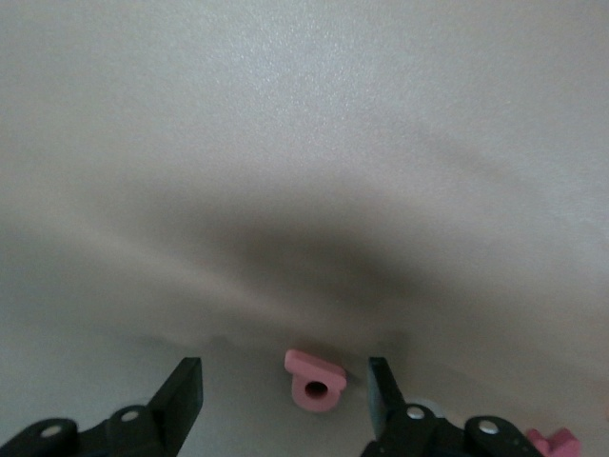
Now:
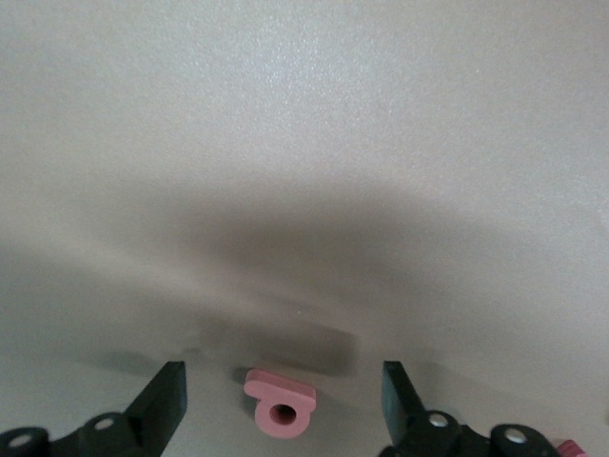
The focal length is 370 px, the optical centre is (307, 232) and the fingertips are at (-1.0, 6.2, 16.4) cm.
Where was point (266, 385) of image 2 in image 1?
[302, 363]
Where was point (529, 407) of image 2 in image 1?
[513, 400]
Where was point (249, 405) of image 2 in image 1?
[288, 380]
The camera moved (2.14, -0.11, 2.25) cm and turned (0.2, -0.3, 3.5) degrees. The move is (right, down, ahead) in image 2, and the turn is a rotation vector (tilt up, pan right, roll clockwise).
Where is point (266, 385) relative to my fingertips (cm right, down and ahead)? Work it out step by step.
Match in image 1: (302, 363)
Lens distortion: small
With the camera's turn undone = (302, 363) rotated by (-0.2, 0.3, -3.5) degrees = (312, 364)
Shift in x = 312 - 266 = 46 px
Pixels from centre = 312 - 307 = 5 px
Depth = (focal length · move right - pixels from centre · move ahead) / shift = (370 · 2.14 - 5 · 2.25) / 46 = (791.8 - 11.25) / 46 = 780.55 / 46 = 17.0 cm
Right of the camera = (x - centre x) · depth / focal length = (266 - 307) · 17.0 / 370 = -1.9 cm
Down from the camera = (y - centre y) · depth / focal length = (385 - 232) · 17.0 / 370 = 7.0 cm
From the fingertips = (right, down, depth) - fingertips = (-1.9, 7.0, 17.0) - (-1.0, 6.2, 16.4) = (-0.9, 0.8, 0.6) cm
Is that point where the fingertips would close? yes
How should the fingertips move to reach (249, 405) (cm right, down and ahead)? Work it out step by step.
Match in image 1: (288, 380)
Lens distortion: small
With the camera's turn undone = (288, 380) rotated by (-0.2, 0.3, -3.5) degrees = (299, 382)
Shift in x = 299 - 249 = 50 px
Pixels from centre = 299 - 307 = -8 px
Depth = (focal length · move right - pixels from centre · move ahead) / shift = (370 · 2.14 - (-8) · 2.25) / 50 = (791.8 - (-18)) / 50 = 809.8 / 50 = 16.2 cm
Right of the camera = (x - centre x) · depth / focal length = (249 - 307) · 16.2 / 370 = -2.5 cm
Down from the camera = (y - centre y) · depth / focal length = (405 - 232) · 16.2 / 370 = 7.6 cm
From the fingertips = (right, down, depth) - fingertips = (-2.5, 7.6, 16.2) - (-1.0, 6.2, 16.4) = (-1.5, 1.4, -0.2) cm
Is that point where the fingertips would close? maybe
